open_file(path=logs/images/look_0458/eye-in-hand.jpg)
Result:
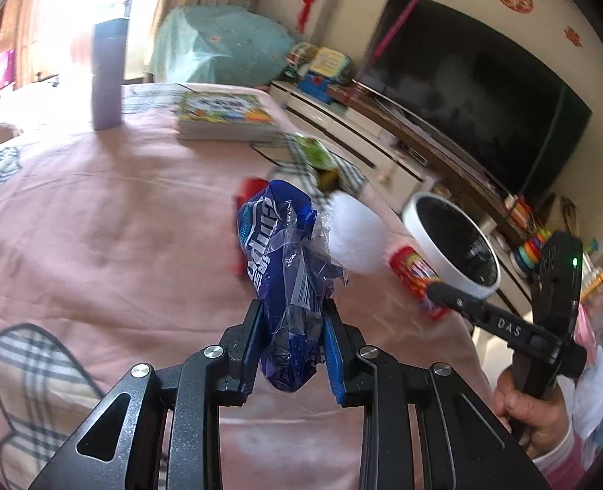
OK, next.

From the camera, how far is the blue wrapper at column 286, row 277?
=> Estimated at 10.4 centimeters.
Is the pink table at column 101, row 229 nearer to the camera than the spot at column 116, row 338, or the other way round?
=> That would be the spot at column 116, row 338.
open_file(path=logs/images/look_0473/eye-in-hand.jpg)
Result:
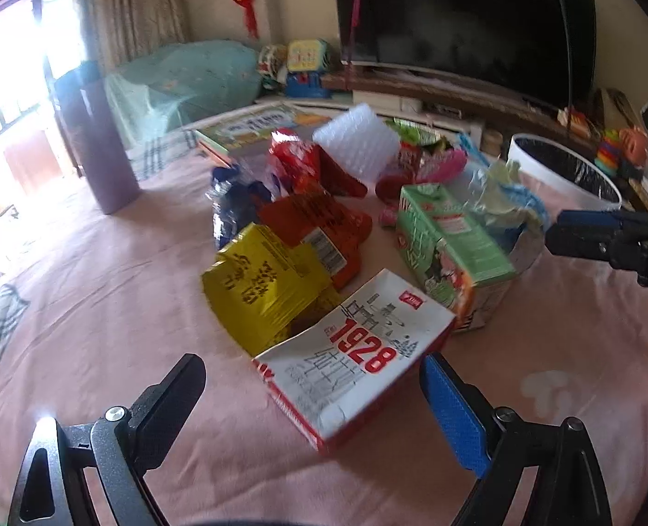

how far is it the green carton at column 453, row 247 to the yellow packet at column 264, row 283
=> About 9.3 centimeters.
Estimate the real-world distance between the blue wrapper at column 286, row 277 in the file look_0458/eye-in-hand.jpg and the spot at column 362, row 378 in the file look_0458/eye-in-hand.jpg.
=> About 5.2 centimeters, straight-line.
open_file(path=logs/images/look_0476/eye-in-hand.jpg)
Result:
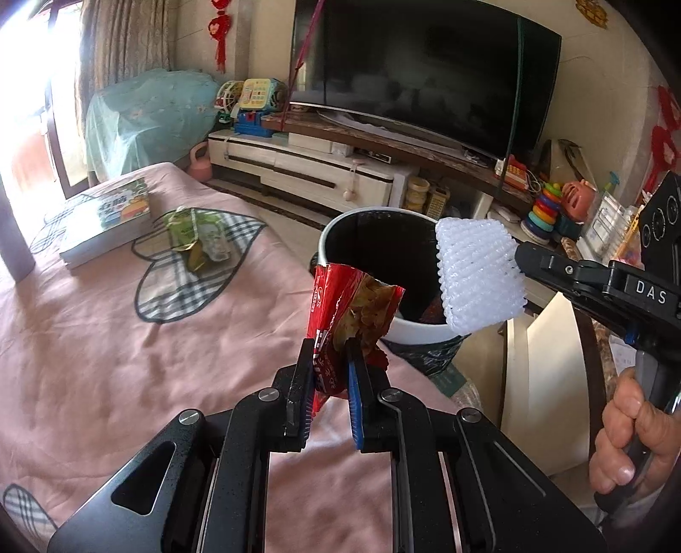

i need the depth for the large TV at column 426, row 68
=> 77.4 centimeters from the camera.
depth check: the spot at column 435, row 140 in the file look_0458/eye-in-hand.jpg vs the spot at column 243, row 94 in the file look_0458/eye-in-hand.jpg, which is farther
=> The spot at column 435, row 140 in the file look_0458/eye-in-hand.jpg is farther.
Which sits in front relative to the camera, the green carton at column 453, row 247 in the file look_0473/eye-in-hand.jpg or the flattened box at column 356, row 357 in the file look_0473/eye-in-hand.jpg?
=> The flattened box.
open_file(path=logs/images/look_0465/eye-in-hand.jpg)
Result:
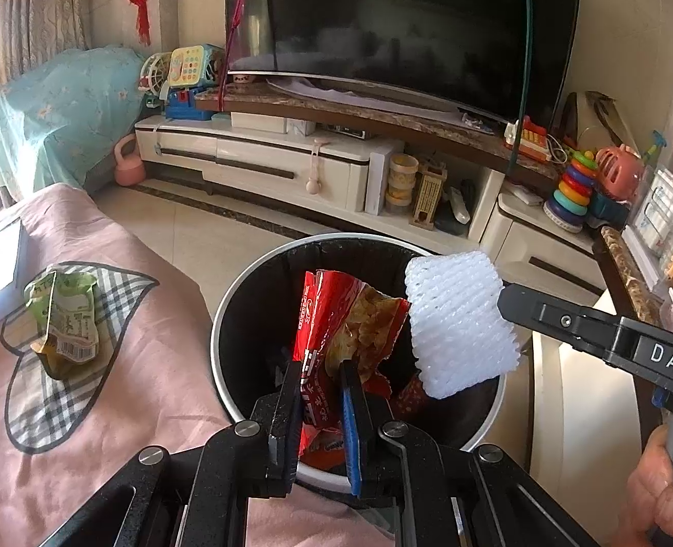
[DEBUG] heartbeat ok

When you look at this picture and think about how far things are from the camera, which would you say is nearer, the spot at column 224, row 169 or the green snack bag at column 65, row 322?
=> The green snack bag at column 65, row 322 is nearer.
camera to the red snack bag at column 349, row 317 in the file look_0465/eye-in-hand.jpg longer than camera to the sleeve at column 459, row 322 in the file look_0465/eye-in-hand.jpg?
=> nope
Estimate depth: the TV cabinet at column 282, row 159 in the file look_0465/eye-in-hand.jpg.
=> 100.8 centimeters from the camera.
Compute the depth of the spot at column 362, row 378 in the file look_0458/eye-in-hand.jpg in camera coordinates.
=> I'd say 7.1 centimeters.
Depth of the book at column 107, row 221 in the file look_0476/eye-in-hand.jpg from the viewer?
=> Somewhere near 27.3 centimeters.
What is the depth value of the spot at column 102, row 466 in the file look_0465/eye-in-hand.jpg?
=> Close to 12.9 centimeters.
